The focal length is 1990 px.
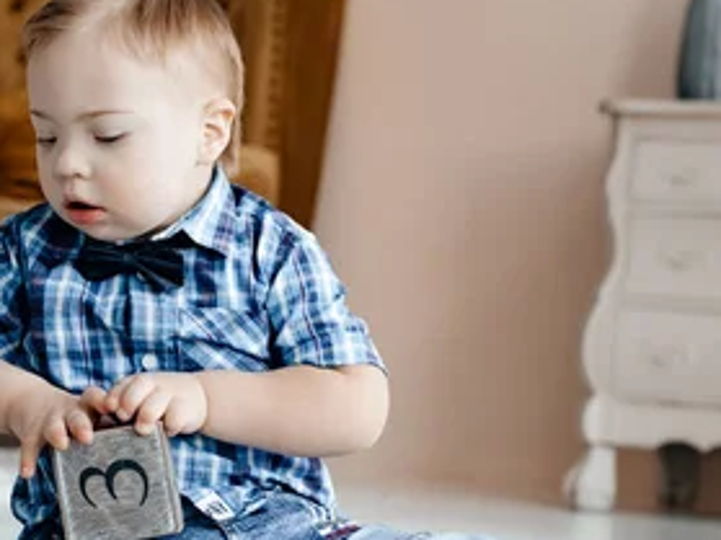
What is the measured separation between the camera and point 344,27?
182 inches

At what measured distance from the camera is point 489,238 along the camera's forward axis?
14.7 ft

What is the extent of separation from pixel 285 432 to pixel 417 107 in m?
3.14

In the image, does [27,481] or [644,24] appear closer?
[27,481]

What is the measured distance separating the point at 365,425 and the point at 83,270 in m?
0.24

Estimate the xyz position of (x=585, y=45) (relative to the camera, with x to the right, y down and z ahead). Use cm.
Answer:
(48, -48, 436)

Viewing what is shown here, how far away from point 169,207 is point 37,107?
12 cm

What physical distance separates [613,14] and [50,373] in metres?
3.00

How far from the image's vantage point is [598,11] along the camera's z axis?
14.3ft

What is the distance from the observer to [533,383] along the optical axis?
4.42m

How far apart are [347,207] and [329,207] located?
0.05 meters

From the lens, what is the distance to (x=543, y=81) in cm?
441

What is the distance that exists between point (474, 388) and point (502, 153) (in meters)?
0.53

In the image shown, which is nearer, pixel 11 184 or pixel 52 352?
pixel 52 352

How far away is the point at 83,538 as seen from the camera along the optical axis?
55.2 inches

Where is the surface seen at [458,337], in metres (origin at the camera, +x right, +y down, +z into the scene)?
(0.22, 0.15, 4.51)

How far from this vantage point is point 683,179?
3741mm

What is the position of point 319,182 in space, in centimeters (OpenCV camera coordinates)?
(-10, -20, 461)

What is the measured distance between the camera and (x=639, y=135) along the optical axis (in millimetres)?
3786

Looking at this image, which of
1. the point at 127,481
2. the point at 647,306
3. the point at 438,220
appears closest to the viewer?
the point at 127,481

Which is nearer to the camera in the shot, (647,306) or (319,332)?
(319,332)

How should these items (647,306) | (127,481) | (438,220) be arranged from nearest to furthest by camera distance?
(127,481) → (647,306) → (438,220)

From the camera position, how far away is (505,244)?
4457 mm
